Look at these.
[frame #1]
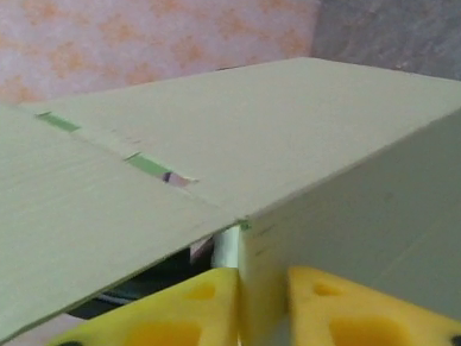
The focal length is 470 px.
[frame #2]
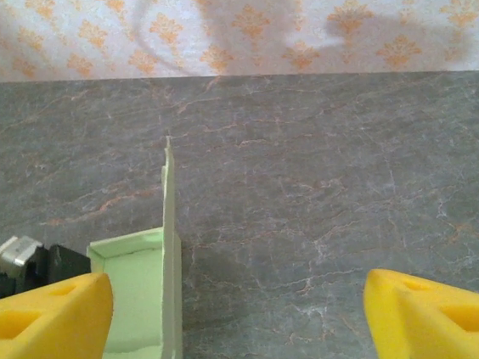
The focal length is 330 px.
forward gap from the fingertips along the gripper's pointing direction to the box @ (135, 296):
8 inches
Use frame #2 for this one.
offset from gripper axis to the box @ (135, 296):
5 inches left, then 9 inches down
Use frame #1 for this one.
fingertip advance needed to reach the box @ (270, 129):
2 inches
